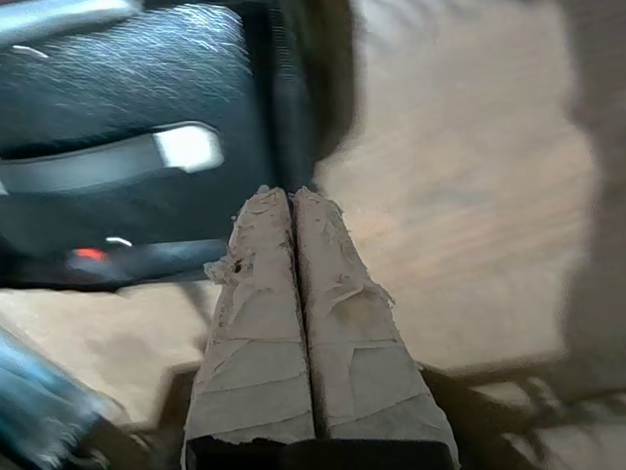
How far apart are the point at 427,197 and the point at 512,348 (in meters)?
0.243

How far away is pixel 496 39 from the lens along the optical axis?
41.1 centimetres

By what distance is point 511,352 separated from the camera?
628 mm

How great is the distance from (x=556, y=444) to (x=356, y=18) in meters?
0.646

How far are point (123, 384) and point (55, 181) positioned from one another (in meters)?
0.529

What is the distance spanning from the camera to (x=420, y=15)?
1.320ft

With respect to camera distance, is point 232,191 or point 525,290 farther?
point 525,290

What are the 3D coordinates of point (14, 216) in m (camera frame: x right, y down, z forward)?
(-0.225, -0.014, 0.345)

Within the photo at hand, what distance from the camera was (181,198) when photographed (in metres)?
0.326

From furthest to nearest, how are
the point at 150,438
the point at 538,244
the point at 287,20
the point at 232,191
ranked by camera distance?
1. the point at 150,438
2. the point at 538,244
3. the point at 232,191
4. the point at 287,20

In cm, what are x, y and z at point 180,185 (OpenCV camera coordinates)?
(-8.8, -3.2, 31.9)

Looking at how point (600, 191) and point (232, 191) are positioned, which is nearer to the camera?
point (232, 191)

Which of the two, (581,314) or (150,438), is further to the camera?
(150,438)

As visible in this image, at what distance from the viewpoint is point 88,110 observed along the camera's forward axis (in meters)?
0.292

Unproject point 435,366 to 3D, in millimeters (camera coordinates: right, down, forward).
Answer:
(155, 169, 658)

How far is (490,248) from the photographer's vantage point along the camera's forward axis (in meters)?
0.536

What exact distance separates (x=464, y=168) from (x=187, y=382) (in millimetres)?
505

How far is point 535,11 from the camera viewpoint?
1.303ft

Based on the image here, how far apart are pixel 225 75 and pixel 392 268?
0.343 meters

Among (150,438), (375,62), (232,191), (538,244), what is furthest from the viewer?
(150,438)

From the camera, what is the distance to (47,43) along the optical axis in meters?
0.270

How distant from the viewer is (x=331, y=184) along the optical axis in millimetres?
501

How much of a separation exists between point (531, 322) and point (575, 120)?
246mm
